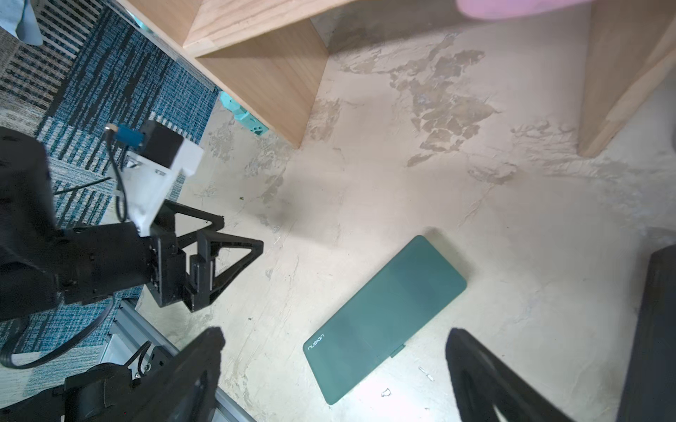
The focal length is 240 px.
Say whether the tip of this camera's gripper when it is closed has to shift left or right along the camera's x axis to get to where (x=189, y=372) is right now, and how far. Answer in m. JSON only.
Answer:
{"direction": "left", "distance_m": 0.046}

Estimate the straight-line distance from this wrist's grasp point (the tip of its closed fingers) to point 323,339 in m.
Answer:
0.220

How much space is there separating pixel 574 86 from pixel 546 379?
0.923ft

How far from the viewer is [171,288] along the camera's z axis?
0.206 m

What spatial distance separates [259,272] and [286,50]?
1.127 ft

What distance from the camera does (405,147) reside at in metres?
0.337

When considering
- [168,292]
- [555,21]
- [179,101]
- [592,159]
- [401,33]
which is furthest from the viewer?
[179,101]

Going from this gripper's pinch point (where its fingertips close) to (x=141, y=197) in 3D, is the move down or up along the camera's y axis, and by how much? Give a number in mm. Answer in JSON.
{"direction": "up", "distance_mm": 60}

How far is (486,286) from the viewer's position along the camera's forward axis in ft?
0.809

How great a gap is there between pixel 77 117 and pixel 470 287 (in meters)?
0.757

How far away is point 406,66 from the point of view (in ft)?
1.244

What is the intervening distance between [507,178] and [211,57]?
369mm

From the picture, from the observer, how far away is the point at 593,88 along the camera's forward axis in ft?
0.742

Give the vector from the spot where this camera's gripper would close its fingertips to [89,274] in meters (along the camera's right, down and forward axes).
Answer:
(-0.186, -0.004, 0.084)

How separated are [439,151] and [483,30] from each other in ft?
0.594

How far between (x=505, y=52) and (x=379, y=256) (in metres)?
0.298

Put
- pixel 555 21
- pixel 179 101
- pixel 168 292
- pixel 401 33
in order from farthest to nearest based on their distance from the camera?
pixel 179 101 → pixel 401 33 → pixel 555 21 → pixel 168 292

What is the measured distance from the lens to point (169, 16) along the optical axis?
248mm

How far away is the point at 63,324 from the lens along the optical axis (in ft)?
1.664

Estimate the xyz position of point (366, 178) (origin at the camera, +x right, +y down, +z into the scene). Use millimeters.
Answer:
(49, -43, 353)

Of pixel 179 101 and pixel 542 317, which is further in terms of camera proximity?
pixel 179 101

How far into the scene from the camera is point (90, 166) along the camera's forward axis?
51.2cm

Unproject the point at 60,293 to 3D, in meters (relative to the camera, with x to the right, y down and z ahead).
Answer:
(-0.193, 0.056, 0.167)

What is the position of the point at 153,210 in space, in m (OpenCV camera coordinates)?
(-0.158, 0.001, 0.207)

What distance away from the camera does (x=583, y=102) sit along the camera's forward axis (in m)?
0.248

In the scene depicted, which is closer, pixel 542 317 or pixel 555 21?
pixel 542 317

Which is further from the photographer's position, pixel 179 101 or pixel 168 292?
pixel 179 101
